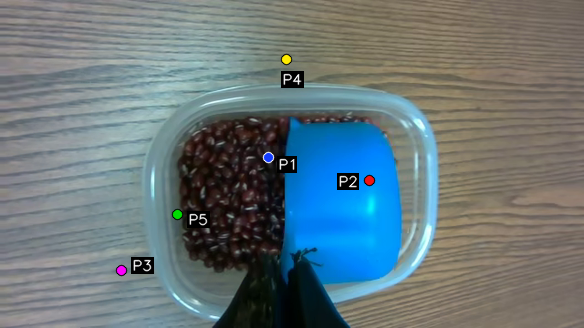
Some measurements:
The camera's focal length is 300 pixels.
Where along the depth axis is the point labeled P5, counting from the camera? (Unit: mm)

164 mm

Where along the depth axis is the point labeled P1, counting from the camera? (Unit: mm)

168 mm

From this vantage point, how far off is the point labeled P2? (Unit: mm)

120 mm

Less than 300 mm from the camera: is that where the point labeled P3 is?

yep

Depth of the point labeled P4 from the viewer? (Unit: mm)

213 mm

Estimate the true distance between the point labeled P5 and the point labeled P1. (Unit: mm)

60 mm

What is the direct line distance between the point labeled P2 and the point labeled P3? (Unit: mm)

175 mm

